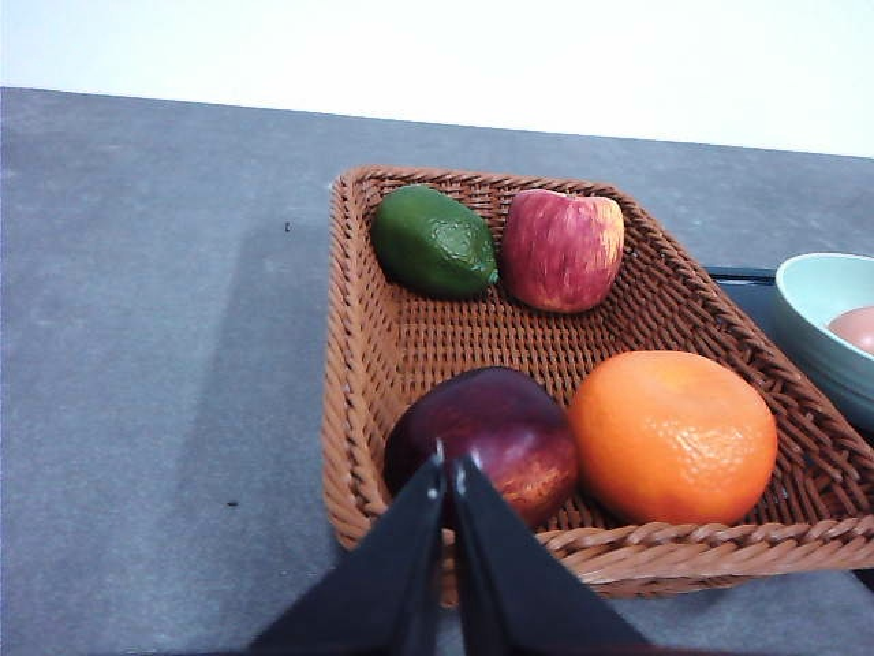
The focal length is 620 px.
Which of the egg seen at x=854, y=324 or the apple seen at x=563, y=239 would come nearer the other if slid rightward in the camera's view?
The apple.
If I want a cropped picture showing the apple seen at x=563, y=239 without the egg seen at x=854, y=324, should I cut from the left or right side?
Right.
